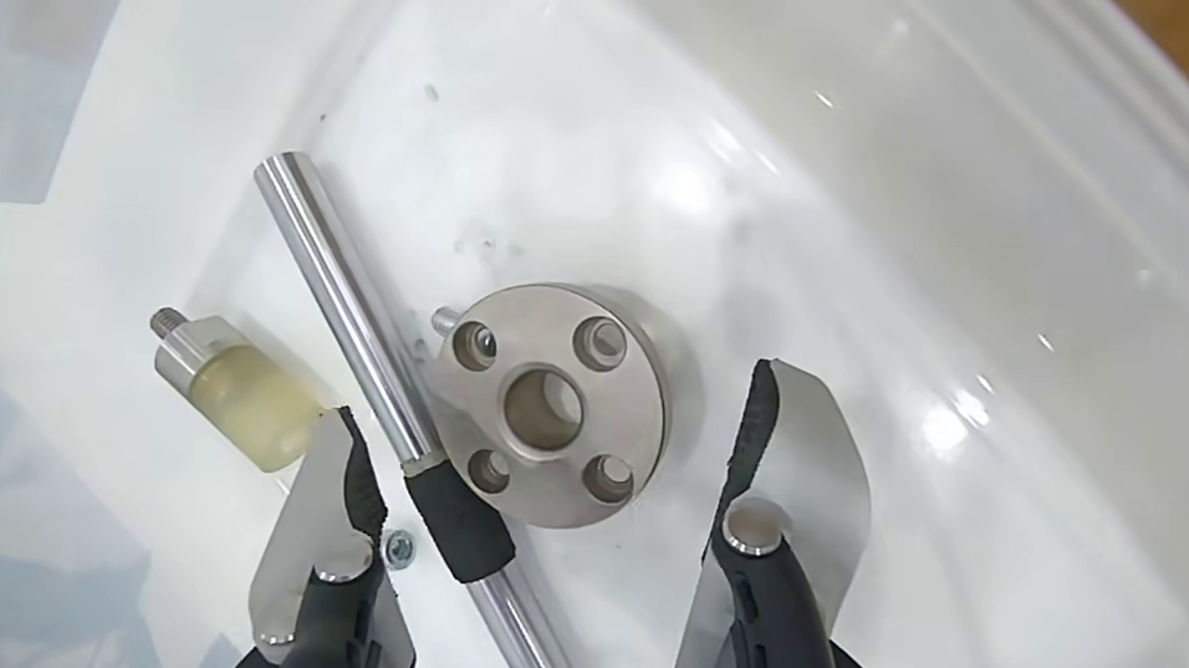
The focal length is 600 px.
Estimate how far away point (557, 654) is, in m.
0.180
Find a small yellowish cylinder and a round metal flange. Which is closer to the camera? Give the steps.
Small yellowish cylinder: at (231, 385), depth ~ 17.2 cm
Round metal flange: at (554, 401), depth ~ 14.9 cm
Comparison: 14.9 < 17.2
Closer to the camera: round metal flange
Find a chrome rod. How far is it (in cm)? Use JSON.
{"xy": [381, 375], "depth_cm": 16.4}
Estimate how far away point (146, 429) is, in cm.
21.1
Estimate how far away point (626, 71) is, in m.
0.132
